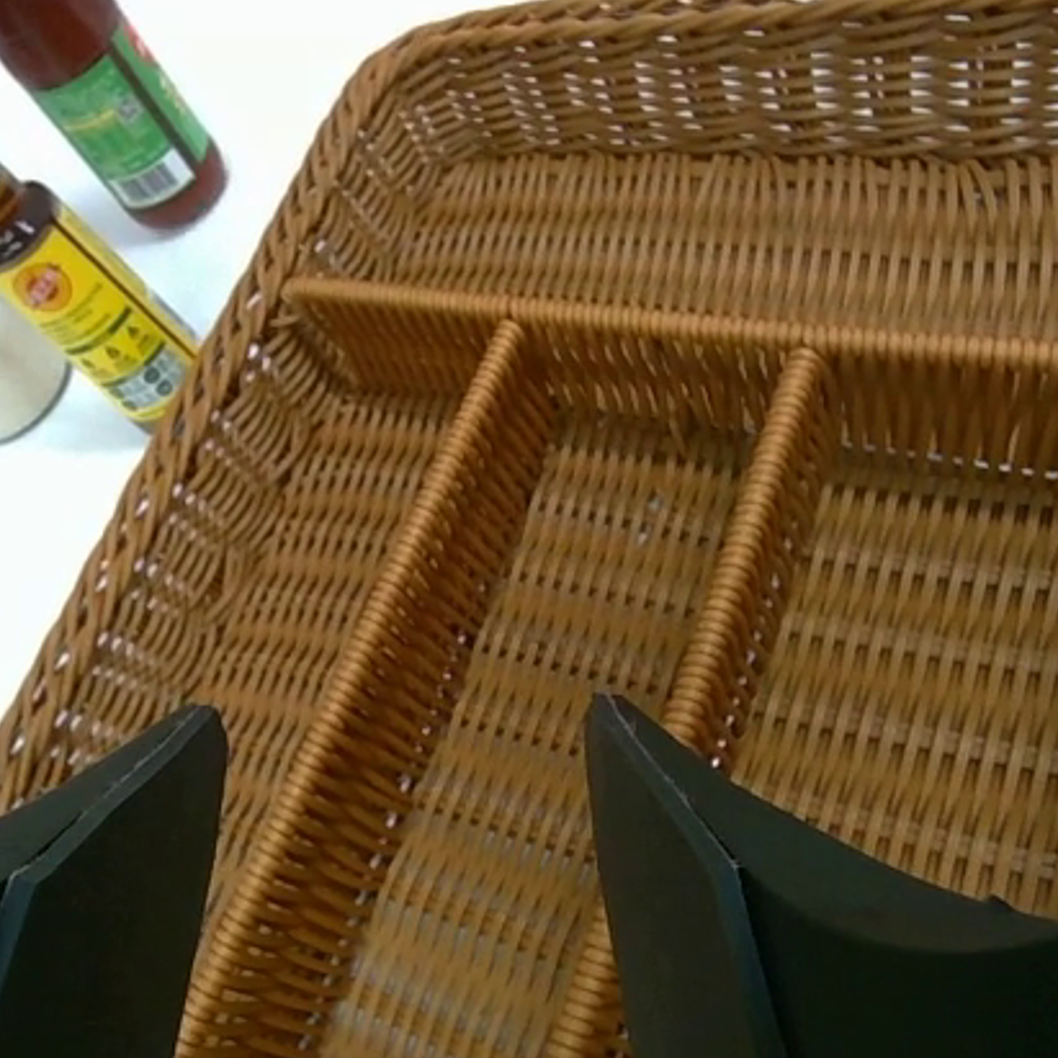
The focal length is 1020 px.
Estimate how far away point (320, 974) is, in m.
0.273
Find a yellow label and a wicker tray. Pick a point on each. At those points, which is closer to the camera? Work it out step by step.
Yellow label: pixel (68, 287), depth ≈ 34.5 cm
Wicker tray: pixel (750, 356), depth ≈ 26.1 cm
Depths: 26.1 < 34.5
Answer: wicker tray
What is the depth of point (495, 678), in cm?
30.2
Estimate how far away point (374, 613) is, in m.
0.264
